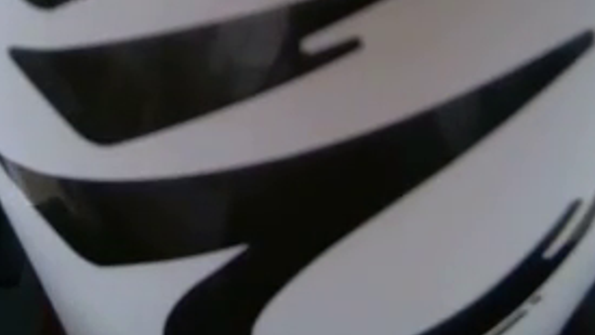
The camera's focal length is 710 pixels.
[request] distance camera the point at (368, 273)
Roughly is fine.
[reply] Close to 6 centimetres.
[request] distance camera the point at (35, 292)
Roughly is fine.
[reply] Close to 8 centimetres.
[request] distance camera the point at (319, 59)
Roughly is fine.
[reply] Close to 5 centimetres.
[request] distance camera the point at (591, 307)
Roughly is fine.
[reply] Close to 8 centimetres.
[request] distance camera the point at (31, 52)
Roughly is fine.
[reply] Close to 5 centimetres.
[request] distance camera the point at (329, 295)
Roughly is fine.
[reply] Close to 6 centimetres.
